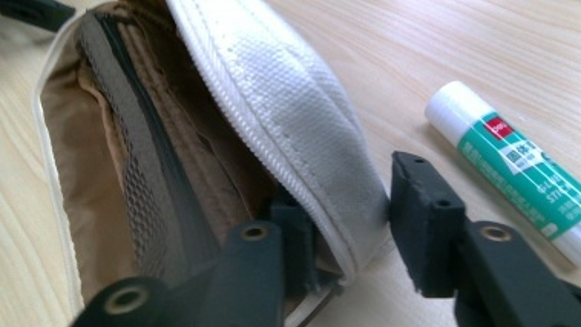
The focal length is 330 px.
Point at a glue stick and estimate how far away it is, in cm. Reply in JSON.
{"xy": [578, 223], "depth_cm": 13.1}
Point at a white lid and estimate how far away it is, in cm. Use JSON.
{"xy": [457, 108], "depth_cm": 16.4}
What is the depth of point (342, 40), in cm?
22.9
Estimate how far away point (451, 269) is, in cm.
7.6
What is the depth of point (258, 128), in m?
0.074
